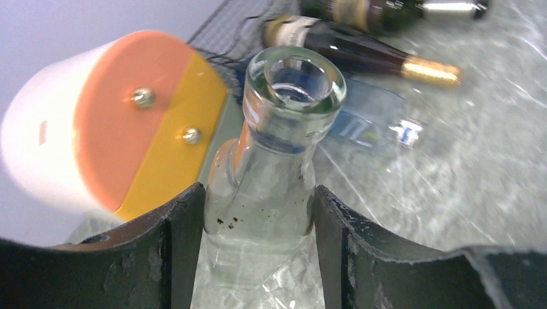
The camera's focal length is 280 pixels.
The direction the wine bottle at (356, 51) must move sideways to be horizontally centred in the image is left.
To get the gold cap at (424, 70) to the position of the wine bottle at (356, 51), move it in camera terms 0.07 metres to the left, 0.04 metres up and 0.05 metres forward.
